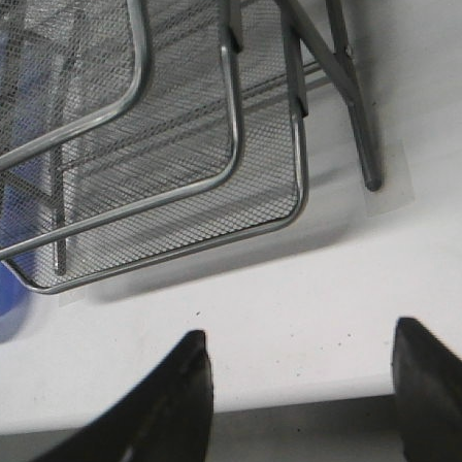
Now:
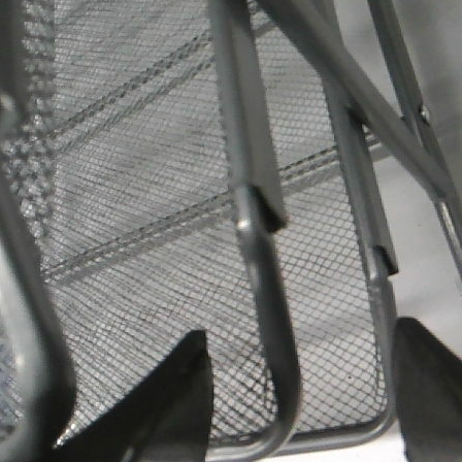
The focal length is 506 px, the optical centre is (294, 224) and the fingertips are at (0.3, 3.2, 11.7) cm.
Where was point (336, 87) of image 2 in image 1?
[284, 12]
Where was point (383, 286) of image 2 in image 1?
[299, 123]
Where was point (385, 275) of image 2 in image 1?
[300, 117]
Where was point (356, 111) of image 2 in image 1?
[295, 28]
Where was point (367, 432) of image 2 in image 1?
[285, 219]
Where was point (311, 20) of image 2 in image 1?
out of view
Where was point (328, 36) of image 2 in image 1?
out of view
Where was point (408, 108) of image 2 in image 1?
[338, 47]
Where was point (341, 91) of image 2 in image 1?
[288, 15]
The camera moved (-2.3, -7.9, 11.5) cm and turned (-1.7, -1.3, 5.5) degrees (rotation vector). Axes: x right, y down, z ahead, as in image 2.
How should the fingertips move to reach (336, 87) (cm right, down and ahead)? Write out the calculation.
Match in image 1: (284, 12)
Lens distortion: small
Without the rotation = (284, 12) rotated by (1.7, 1.3, -5.5) degrees = (274, -4)
Parallax in y = -4 − 87 = -91 px
Pixels from centre = -4 − 224 = -228 px
Depth = (focal length × move down − pixels from centre × move ahead) ÷ parallax = (506 × (-7.9) − (-228) × 11.5) ÷ (-91) = (-3997.4 − (-2622)) ÷ (-91) = -1375.4 ÷ (-91) = 15.1 cm
Right of the camera = (x − centre x) × depth ÷ focal length = (336 − 294) × 15.1 ÷ 506 = 1.3 cm
Down from the camera = (y − centre y) × depth ÷ focal length = (87 − 224) × 15.1 ÷ 506 = -4.1 cm
From the fingertips = (right, down, depth) − fingertips = (1.3, -4.1, 15.1) − (0.3, 3.2, 11.7) = (1.0, -7.3, 3.4) cm
If I closed now, would that point be between the fingertips? no
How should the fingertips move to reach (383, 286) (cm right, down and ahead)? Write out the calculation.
Match in image 1: (299, 123)
Lens distortion: small
Without the rotation = (299, 123) rotated by (1.7, 1.3, -5.5) degrees = (300, 107)
Parallax in y = 107 − 286 = -179 px
Pixels from centre = 107 − 224 = -117 px
Depth = (focal length × move down − pixels from centre × move ahead) ÷ parallax = (506 × (-7.9) − (-117) × 11.5) ÷ (-179) = (-3997.4 − (-1345.5)) ÷ (-179) = -2651.9 ÷ (-179) = 14.8 cm
Right of the camera = (x − centre x) × depth ÷ focal length = (383 − 294) × 14.8 ÷ 506 = 2.6 cm
Down from the camera = (y − centre y) × depth ÷ focal length = (286 − 224) × 14.8 ÷ 506 = 1.8 cm
From the fingertips = (right, down, depth) − fingertips = (2.6, 1.8, 14.8) − (0.3, 3.2, 11.7) = (2.3, -1.4, 3.1) cm
If I closed now, would that point be between the fingertips? no
